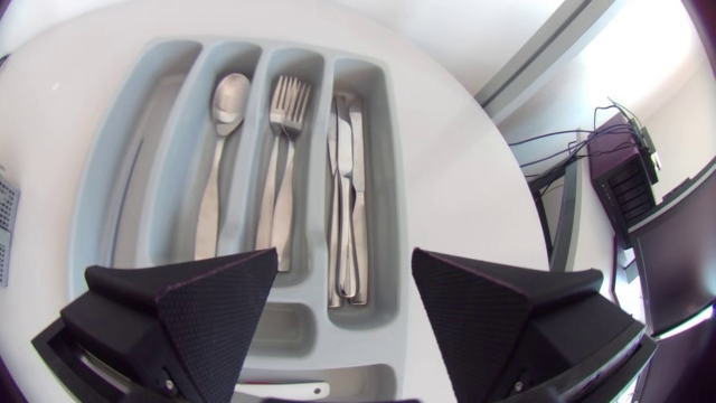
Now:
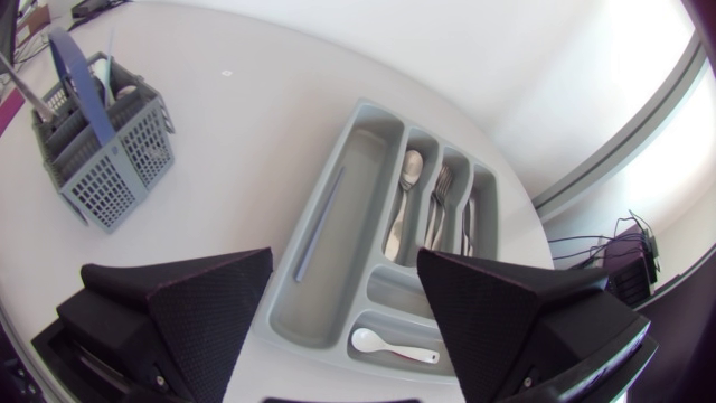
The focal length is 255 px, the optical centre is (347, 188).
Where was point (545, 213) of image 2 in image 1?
[496, 110]
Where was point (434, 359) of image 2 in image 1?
[320, 393]
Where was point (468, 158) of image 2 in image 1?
[322, 53]
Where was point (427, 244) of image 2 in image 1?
[265, 212]
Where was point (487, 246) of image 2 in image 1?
[381, 188]
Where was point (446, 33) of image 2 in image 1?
out of view
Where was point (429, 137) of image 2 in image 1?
[249, 46]
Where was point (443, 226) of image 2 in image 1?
[294, 173]
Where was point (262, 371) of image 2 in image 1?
out of view
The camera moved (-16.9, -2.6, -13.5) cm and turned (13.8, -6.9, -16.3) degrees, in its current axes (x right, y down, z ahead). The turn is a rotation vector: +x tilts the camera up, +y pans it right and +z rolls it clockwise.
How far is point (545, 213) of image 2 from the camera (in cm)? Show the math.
In image 1: (496, 110)
Lens distortion: too large to triangulate
Depth by eye ≈ 49.4 cm
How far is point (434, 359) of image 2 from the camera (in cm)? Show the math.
In image 1: (320, 393)
Lens distortion: too large to triangulate
Depth by eye ≈ 25.9 cm
